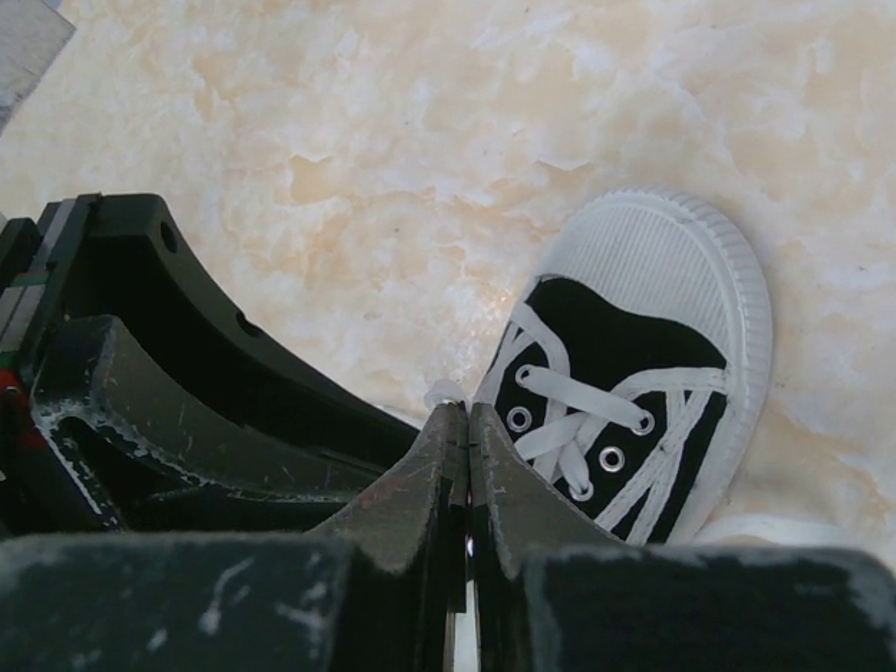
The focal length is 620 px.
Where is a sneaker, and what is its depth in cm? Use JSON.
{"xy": [625, 381], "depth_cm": 21.2}
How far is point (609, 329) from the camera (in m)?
0.22
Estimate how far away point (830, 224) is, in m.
0.23
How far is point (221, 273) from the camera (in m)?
0.37
